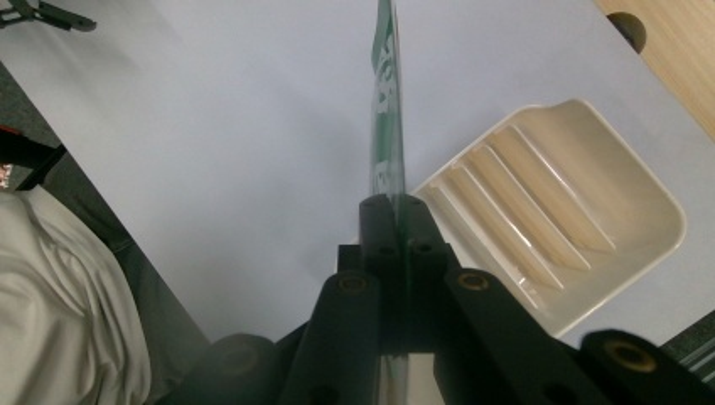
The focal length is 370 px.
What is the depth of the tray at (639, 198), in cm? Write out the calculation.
Real span ≈ 15.1 cm
Edges: (487, 130), (617, 292)
Apparent span = √((617 - 487)² + (292 - 130)²) = 208 px
Depth = focal length · real span / apparent span = 370 · 15.1 / 208 = 26.9 cm
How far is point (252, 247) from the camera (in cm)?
37.2
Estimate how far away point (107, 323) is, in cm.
47.1
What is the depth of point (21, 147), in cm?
59.7
